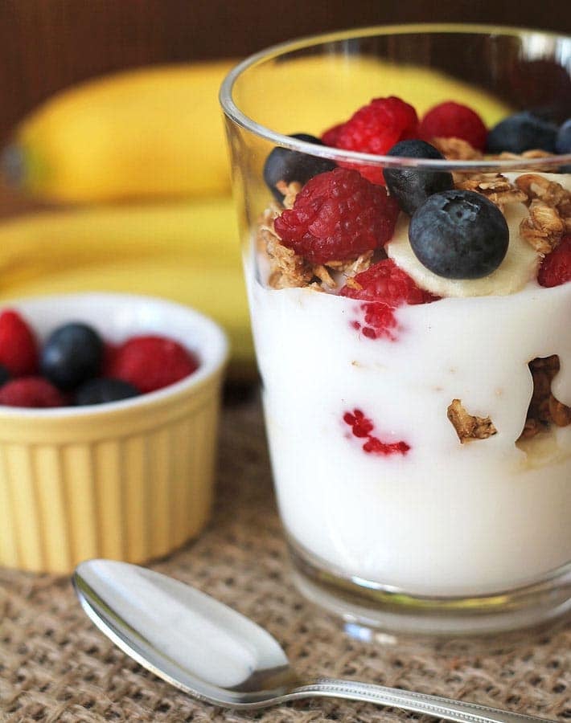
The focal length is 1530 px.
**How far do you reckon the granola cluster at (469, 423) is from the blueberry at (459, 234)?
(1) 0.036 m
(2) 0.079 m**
(1) 0.036 m

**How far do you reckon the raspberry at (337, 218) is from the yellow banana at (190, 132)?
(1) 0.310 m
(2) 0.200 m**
(2) 0.200 m

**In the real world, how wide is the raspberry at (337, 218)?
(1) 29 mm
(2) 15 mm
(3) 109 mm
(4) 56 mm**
(2) 15 mm

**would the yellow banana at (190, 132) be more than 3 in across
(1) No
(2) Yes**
(1) No

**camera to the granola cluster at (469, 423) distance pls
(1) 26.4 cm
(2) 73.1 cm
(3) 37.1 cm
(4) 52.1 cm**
(1) 26.4 cm

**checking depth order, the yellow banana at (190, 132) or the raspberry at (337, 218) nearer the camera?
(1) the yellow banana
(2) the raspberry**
(2) the raspberry

